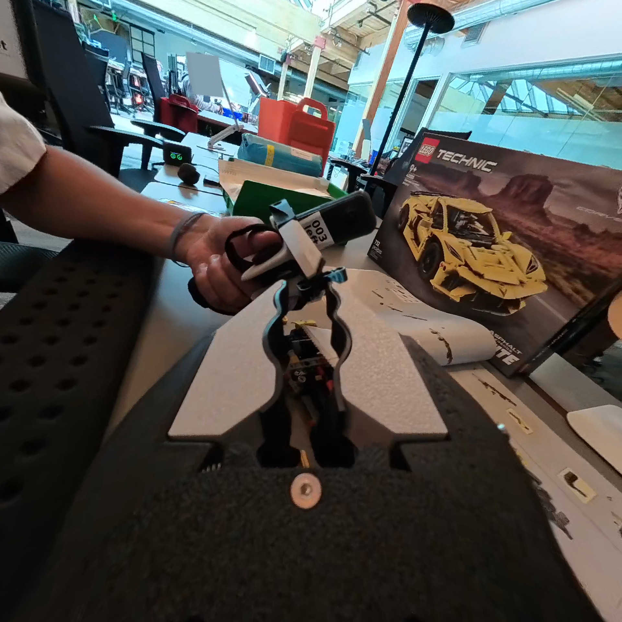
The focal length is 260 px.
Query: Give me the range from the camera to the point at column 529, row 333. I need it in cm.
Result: 35
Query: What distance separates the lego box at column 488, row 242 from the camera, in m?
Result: 0.40
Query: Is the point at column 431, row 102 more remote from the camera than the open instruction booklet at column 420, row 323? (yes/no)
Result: Yes.
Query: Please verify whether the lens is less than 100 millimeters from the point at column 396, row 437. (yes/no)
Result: Yes.
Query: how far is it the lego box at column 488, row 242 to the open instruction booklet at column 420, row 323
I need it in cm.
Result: 18
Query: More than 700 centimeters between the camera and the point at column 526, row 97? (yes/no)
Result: No.
